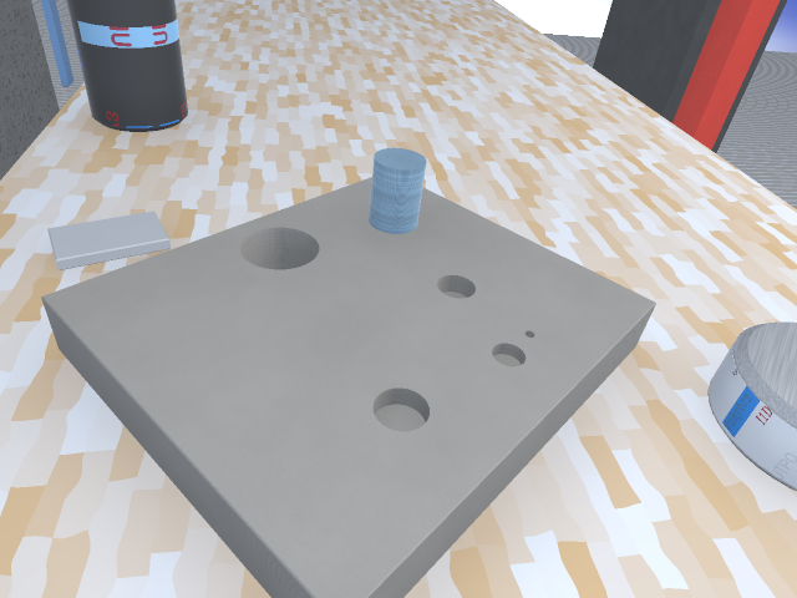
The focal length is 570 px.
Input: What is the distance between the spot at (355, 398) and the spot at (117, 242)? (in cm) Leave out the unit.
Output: 18.7
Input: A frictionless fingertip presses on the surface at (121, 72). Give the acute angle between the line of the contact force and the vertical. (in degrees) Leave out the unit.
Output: 90
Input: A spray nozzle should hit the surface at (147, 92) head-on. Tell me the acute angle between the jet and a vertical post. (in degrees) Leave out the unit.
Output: 90
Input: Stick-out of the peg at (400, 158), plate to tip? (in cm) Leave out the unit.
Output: 3.7
